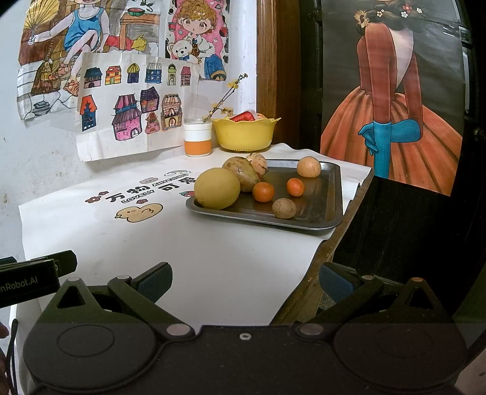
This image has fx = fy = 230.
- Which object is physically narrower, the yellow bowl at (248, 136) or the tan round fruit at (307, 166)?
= tan round fruit
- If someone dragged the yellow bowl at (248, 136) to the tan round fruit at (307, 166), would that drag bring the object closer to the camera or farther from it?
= closer
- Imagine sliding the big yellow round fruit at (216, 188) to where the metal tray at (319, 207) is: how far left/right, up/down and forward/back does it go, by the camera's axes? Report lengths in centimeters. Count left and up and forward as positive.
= -14.0, -2.4, 1.6
